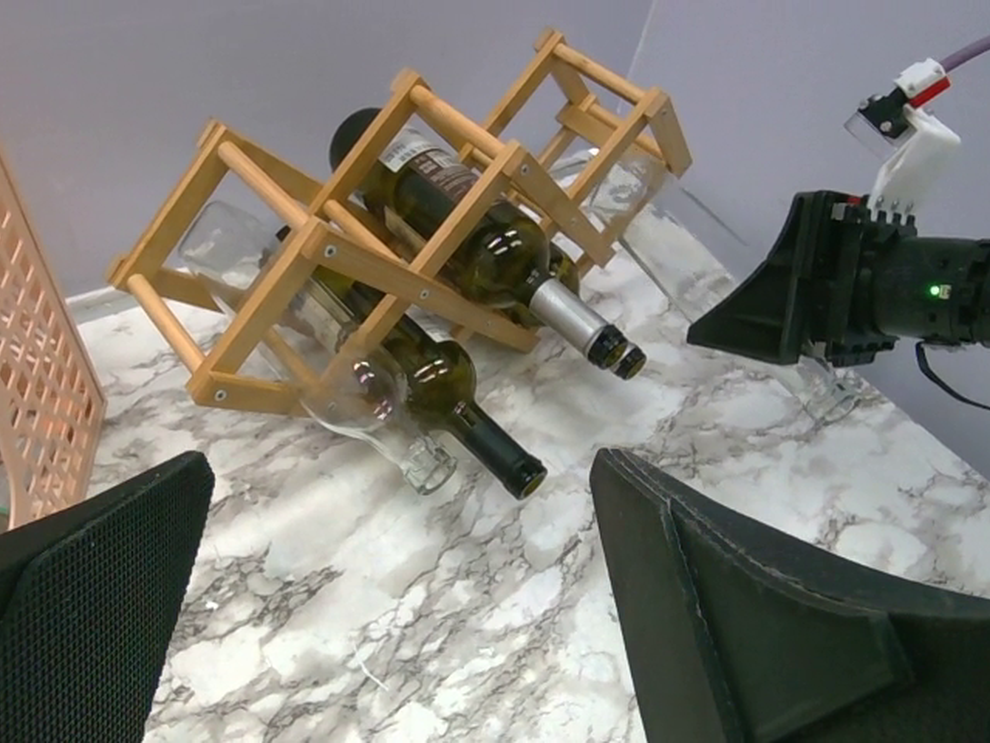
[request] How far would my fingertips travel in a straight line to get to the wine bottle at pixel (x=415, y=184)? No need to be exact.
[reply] Approximately 39 cm.
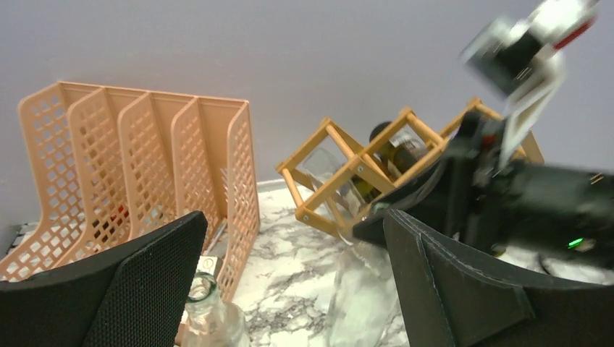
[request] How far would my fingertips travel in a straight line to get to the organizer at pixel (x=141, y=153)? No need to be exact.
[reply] Approximately 43 cm.
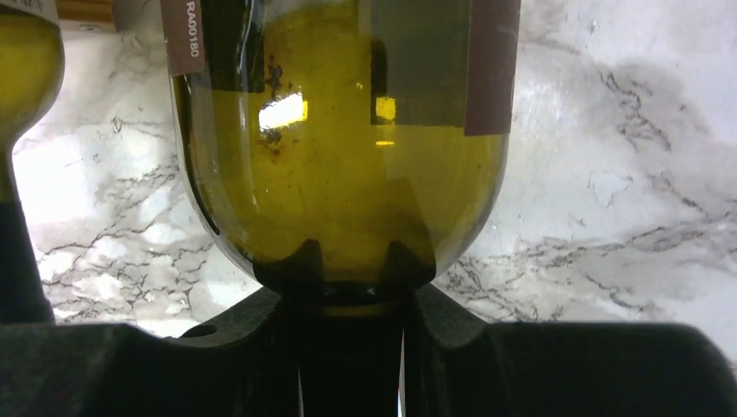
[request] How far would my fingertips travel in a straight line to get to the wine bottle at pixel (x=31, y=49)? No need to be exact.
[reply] Approximately 13 cm.
